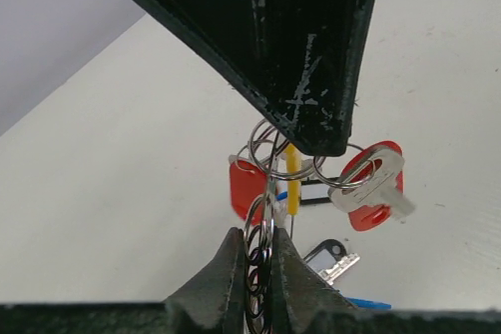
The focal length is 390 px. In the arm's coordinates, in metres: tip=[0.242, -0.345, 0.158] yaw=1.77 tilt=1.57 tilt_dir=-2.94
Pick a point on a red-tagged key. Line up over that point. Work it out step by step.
Red-tagged key: at (365, 219)
Where the gripper would land: (263, 236)
Error right in the picture ≈ 0.039 m
Error up in the picture ≈ -0.006 m, after correcting for the viewing angle (in raw pixels, the point is above the landing spot)
Picture right, in the arm's axes = (cos(yaw), sin(yaw)) = (cos(1.77), sin(1.77)) = (-0.198, 0.980)
Picture up, in the arm's axes = (-sin(yaw), cos(yaw)) = (-0.980, -0.198)
Move = error right × picture right + error up × picture up = 0.039 × (-0.198, 0.980) + (-0.006) × (-0.980, -0.198) = (-0.002, 0.039) m
Target = tip + move = (0.242, -0.345) + (-0.002, 0.039) = (0.240, -0.306) m
Length of the move = √((-0.002)² + 0.039²) = 0.039 m
Already lined up (within 0.02 m)? 0.039 ≥ 0.02, so no
